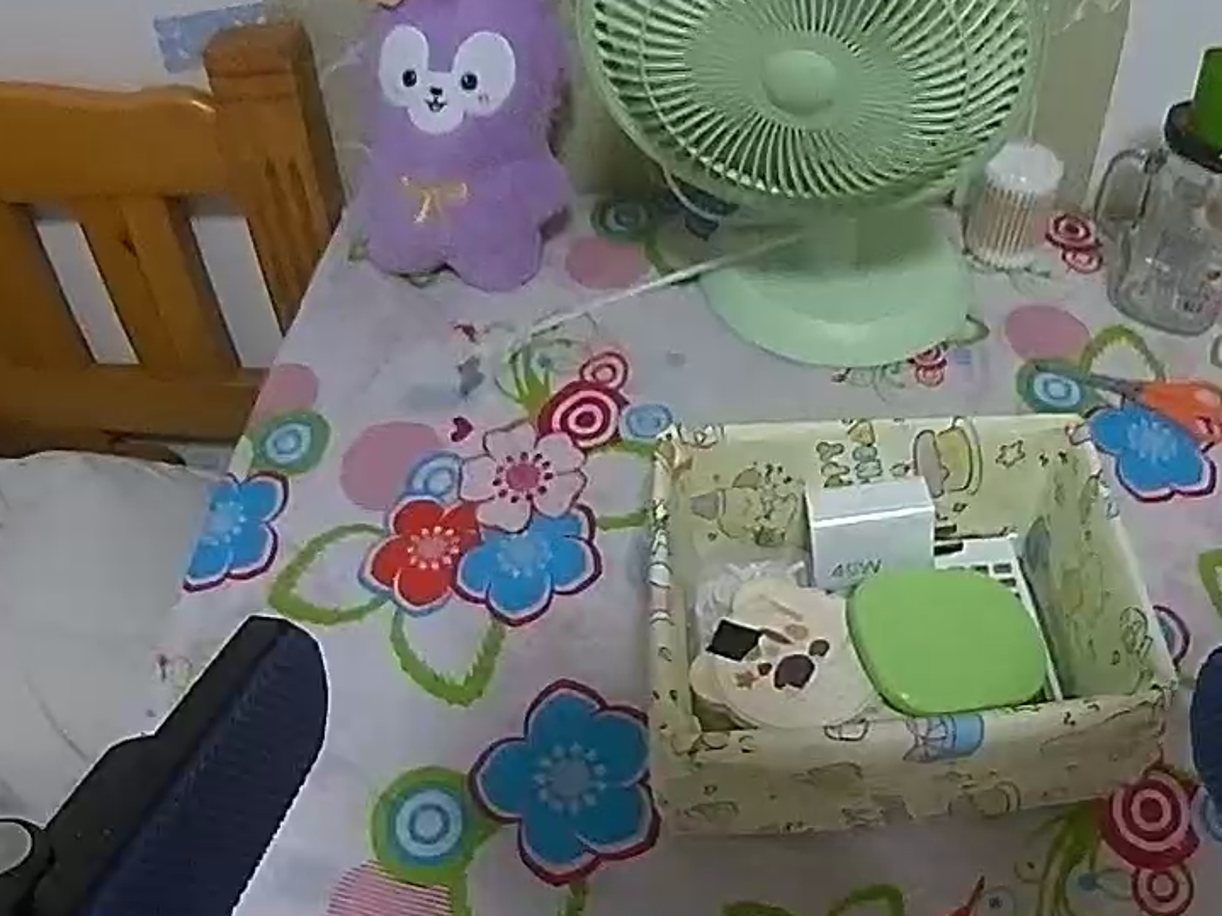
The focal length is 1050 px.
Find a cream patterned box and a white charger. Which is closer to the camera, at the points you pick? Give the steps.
Cream patterned box: pixel (1093, 740), depth ~ 36.5 cm
White charger: pixel (869, 524), depth ~ 45.7 cm
Compare the depths: 36.5 < 45.7
Answer: cream patterned box
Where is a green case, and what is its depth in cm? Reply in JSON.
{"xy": [945, 636], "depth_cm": 43.0}
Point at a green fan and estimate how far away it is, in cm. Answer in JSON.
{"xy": [808, 75], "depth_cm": 45.3}
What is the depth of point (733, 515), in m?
0.482
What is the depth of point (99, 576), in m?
0.540
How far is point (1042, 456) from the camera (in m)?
0.477
